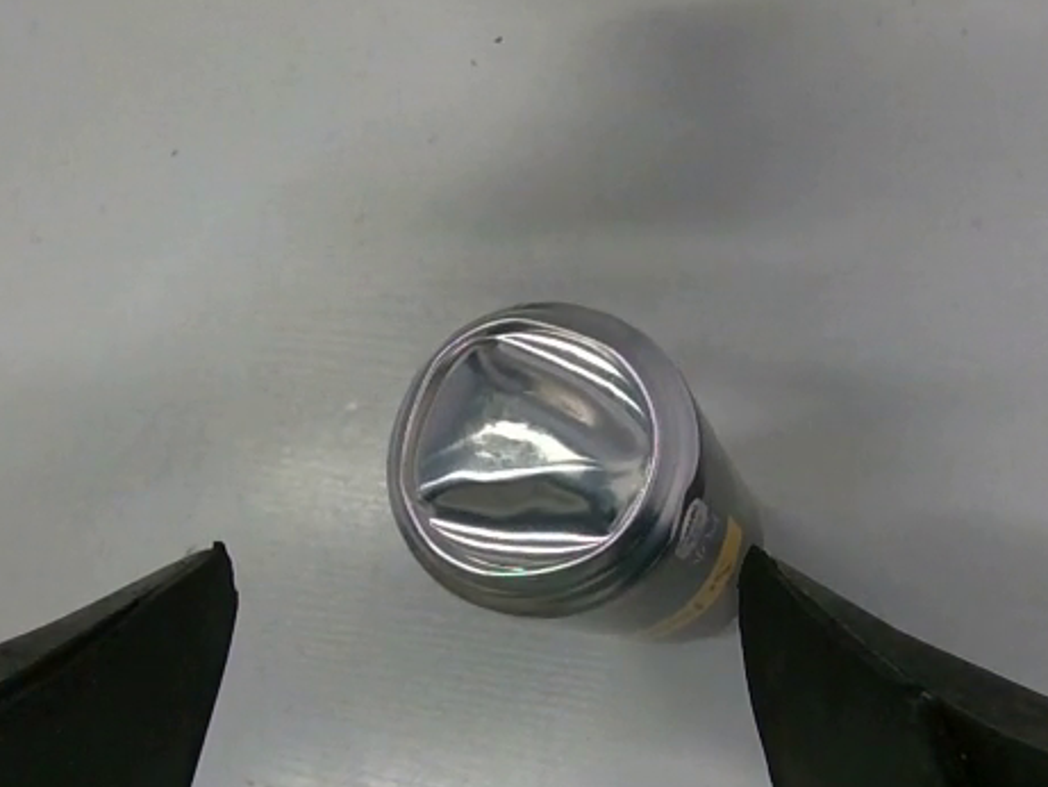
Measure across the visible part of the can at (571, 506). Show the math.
Physical size ≈ 5.3 cm
Opposite edges: (551, 616), (607, 314)
Apparent size = sqrt((607 - 551)^2 + (616 - 314)^2) = 307 px
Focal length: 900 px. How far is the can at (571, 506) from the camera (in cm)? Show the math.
Depth = focal length * physical size / apparent size = 900 * 5.3 / 307 = 15.5 cm
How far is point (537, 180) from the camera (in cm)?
33.5
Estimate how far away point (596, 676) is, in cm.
28.5
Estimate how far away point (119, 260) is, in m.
0.39
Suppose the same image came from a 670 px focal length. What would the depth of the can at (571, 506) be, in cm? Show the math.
Depth = focal length * physical size / apparent size = 670 * 5.3 / 307 = 11.6 cm
